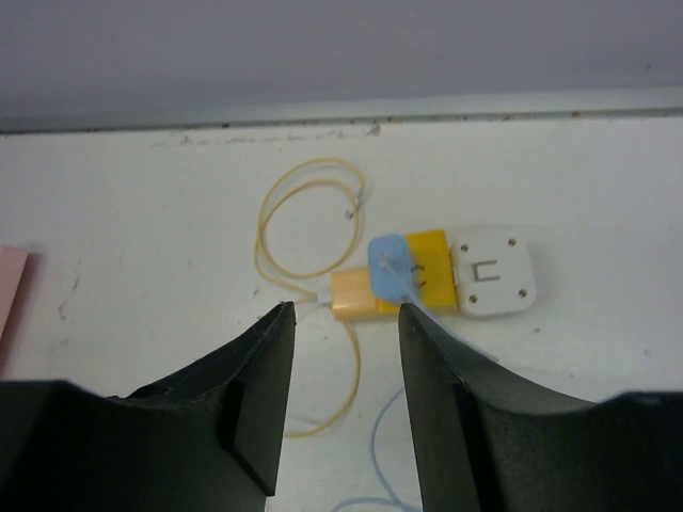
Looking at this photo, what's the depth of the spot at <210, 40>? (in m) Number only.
0.400
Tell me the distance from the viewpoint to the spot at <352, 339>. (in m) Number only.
0.376
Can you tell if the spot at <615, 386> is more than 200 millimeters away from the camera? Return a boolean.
true
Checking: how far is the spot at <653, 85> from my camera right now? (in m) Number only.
0.355
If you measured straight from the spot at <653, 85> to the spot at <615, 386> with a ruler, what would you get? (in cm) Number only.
25.6
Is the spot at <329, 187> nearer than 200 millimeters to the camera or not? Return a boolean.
false
